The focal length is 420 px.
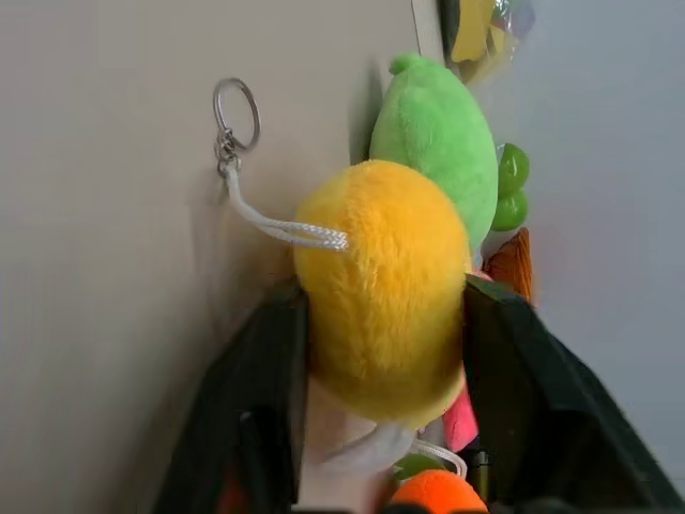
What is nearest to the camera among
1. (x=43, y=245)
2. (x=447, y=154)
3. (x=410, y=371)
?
(x=43, y=245)

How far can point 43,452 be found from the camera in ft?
0.199

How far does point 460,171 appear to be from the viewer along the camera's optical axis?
0.169m

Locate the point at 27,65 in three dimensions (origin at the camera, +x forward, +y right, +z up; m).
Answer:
(0.062, -0.047, 0.029)

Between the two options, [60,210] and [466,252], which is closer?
[60,210]

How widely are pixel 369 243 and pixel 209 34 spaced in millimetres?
63

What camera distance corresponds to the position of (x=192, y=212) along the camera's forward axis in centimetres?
8.9

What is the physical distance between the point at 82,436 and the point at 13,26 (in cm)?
6.3

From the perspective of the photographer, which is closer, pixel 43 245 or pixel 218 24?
pixel 43 245

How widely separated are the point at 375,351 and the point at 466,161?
113 mm

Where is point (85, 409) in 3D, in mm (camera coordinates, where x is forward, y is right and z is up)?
(66, -41, -24)

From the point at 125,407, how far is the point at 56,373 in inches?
0.56

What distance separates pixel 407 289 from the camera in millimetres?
83

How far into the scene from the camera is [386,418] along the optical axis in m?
0.091

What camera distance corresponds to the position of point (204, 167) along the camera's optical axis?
0.304 ft

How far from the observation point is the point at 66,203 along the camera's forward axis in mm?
66

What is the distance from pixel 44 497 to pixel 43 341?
2.3 centimetres

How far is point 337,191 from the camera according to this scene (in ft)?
0.308

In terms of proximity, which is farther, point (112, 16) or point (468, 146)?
point (468, 146)

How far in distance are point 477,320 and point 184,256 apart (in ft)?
0.201

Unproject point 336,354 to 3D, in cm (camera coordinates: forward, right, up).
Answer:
(8.7, -0.1, -2.0)

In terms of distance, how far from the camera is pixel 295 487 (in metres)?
0.077

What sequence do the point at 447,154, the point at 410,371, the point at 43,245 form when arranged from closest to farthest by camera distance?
the point at 43,245
the point at 410,371
the point at 447,154
